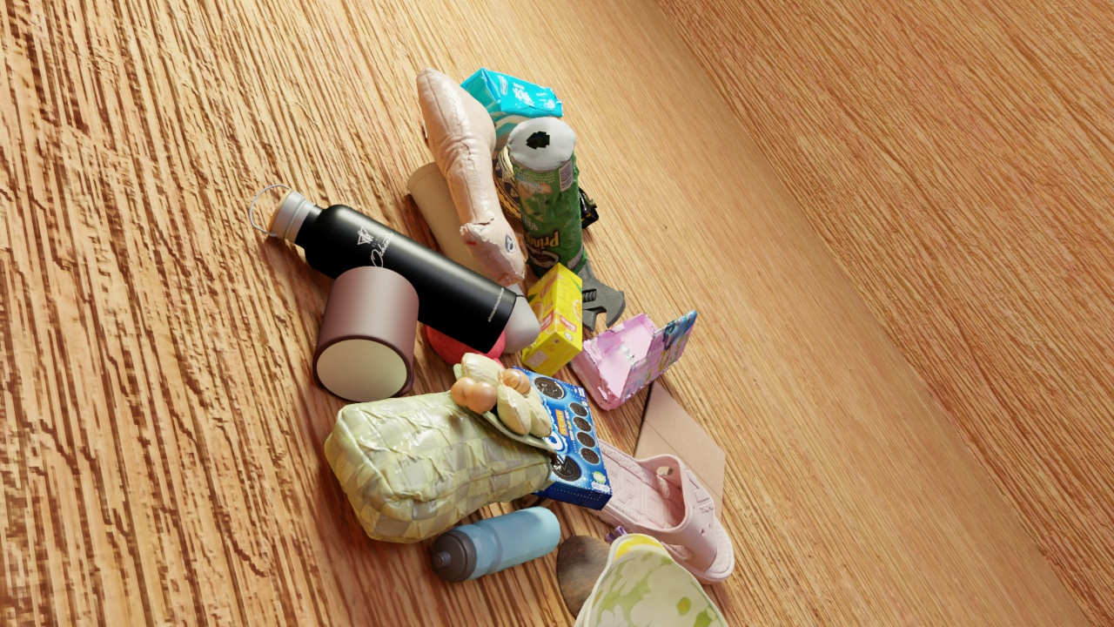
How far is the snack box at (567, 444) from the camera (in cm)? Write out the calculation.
Edges: (515, 368), (601, 508)
Physical size across the view ≈ 15.2 cm
Apparent size = sqrt((601 - 515)^2 + (508 - 368)^2) = 164 px
Focal length ≈ 800 px
Depth = focal length * physical size / apparent size = 800 * 15.2 / 164 = 74.1 cm
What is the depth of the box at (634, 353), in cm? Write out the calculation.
Edges: (585, 387), (694, 309)
Physical size across the view ≈ 16.5 cm
Apparent size = sqrt((694 - 585)^2 + (387 - 309)^2) = 134 px
Depth = focal length * physical size / apparent size = 800 * 16.5 / 134 = 98.5 cm
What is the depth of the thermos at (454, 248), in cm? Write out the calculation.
Edges: (419, 169), (527, 346)
Physical size across the view ≈ 22.0 cm
Apparent size = sqrt((527 - 419)^2 + (346 - 169)^2) = 207 px
Depth = focal length * physical size / apparent size = 800 * 22.0 / 207 = 85.0 cm
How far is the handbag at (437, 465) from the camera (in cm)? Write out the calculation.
Edges: (329, 465), (553, 465)
Physical size across the view ≈ 16.7 cm
Apparent size = 553 - 329 = 224 px
Depth = focal length * physical size / apparent size = 800 * 16.7 / 224 = 59.6 cm
